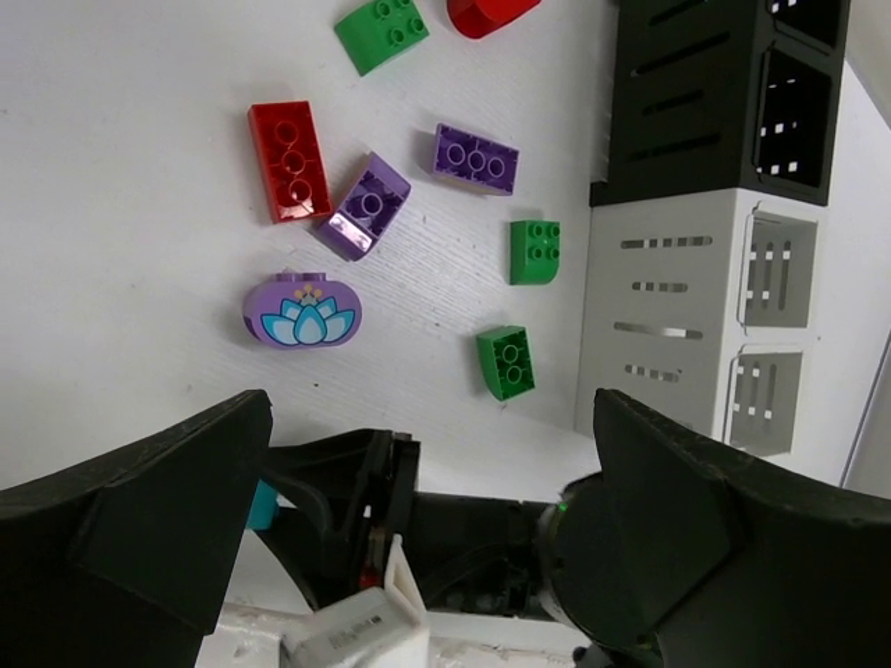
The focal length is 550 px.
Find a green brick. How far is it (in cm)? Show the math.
Location: (506, 358)
Edges: (498, 327), (513, 395)
Apparent size = √((513 - 498)² + (395 - 327)²) = 70 px
Real size ≈ 5.1 cm
Depth = focal length × real size / apparent size = 550 × 5.1 / 70 = 40.1 cm
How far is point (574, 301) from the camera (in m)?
0.444
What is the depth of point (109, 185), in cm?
28.0
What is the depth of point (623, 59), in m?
0.407
